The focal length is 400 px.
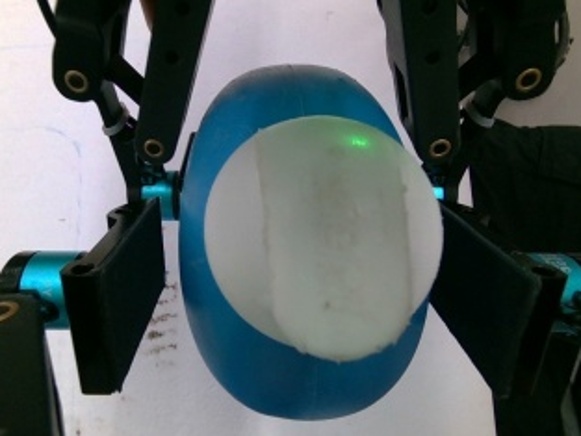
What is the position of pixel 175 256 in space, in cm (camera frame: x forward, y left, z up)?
(29.6, 8.7, -2.9)

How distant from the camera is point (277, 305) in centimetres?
6.5

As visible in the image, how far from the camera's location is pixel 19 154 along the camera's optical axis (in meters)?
0.302

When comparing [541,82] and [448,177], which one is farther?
[448,177]

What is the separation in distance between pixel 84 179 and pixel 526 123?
3.233 feet

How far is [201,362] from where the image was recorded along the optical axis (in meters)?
0.286

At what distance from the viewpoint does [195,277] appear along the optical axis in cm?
8.7

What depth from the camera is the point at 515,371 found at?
8.6cm

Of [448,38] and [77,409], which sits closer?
[448,38]

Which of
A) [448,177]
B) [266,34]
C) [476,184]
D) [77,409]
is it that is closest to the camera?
[448,177]

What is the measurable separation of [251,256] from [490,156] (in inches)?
17.12

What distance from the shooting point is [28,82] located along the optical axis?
0.312 metres

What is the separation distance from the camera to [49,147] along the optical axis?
0.998ft

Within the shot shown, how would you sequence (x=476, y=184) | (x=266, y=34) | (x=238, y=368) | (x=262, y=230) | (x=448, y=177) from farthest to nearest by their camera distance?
(x=476, y=184) → (x=266, y=34) → (x=448, y=177) → (x=238, y=368) → (x=262, y=230)

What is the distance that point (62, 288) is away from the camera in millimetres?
76

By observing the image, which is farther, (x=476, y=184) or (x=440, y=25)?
(x=476, y=184)

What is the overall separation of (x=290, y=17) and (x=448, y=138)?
0.275m

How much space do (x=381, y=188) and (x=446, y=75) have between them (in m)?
0.042

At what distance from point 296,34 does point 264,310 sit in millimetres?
311

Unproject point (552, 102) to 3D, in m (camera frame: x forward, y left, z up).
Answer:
(0.972, -0.597, 0.264)

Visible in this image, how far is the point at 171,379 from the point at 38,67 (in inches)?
10.71

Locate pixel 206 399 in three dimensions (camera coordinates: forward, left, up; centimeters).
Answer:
(28.2, 6.0, -13.0)

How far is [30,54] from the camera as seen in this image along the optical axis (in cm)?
31.6
